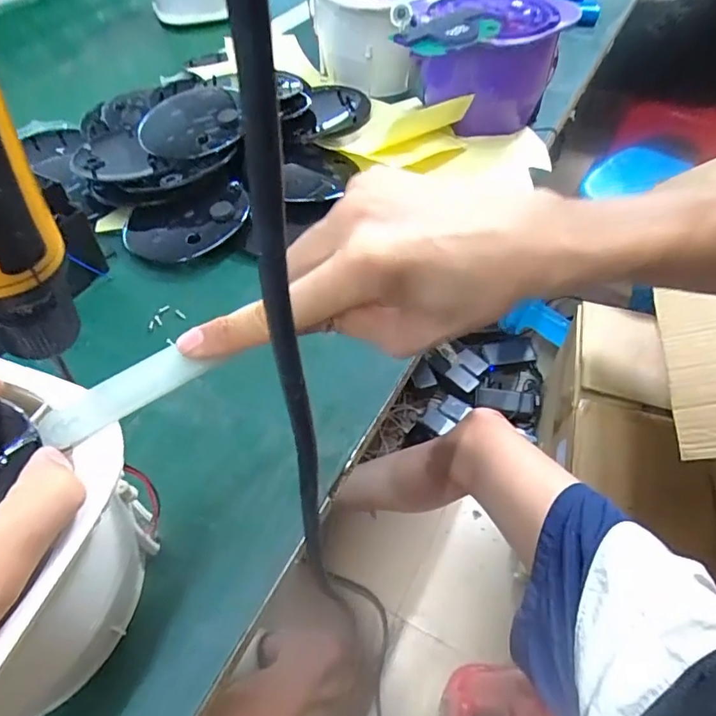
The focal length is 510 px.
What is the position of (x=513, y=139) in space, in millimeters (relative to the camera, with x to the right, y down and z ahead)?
(156, -220, 496)

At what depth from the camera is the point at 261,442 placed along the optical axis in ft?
1.002

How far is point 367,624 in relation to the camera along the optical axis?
0.914m

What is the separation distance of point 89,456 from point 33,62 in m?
0.967

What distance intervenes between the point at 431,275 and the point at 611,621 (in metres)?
0.430

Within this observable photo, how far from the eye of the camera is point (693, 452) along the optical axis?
514 mm

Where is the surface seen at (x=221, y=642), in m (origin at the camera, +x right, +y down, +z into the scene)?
(-0.064, 0.132, 0.245)

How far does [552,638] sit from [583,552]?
0.300ft

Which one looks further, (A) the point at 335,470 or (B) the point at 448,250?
(A) the point at 335,470

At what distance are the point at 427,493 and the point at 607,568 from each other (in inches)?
11.15

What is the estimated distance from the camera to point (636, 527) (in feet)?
1.728

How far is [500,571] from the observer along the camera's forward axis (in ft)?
3.237

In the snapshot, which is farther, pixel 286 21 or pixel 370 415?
pixel 286 21

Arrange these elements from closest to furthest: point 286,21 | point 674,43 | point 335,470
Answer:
point 335,470 < point 286,21 < point 674,43

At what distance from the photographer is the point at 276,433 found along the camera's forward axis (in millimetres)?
306

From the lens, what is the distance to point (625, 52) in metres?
0.929

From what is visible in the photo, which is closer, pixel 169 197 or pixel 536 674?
pixel 169 197

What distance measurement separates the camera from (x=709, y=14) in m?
0.917

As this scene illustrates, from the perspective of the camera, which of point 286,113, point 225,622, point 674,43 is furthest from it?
point 674,43

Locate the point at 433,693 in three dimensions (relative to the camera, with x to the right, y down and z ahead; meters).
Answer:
(0.124, 0.550, 0.857)

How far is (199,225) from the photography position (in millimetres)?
400

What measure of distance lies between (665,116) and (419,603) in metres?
1.213

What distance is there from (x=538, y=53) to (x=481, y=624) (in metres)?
0.908
